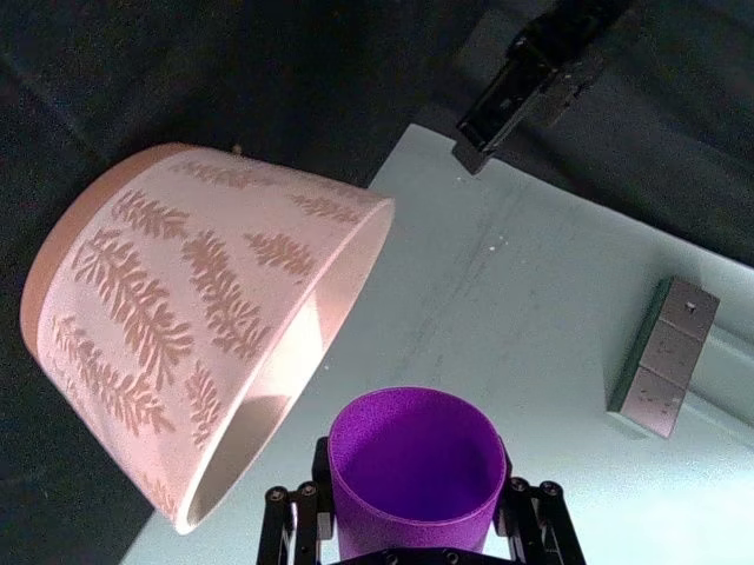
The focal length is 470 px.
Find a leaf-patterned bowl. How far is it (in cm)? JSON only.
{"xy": [178, 294], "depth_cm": 12.0}
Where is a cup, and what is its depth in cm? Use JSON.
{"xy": [415, 471], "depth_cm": 16.4}
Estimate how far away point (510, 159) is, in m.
0.77
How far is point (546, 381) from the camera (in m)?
0.77
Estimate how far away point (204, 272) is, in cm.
12.1
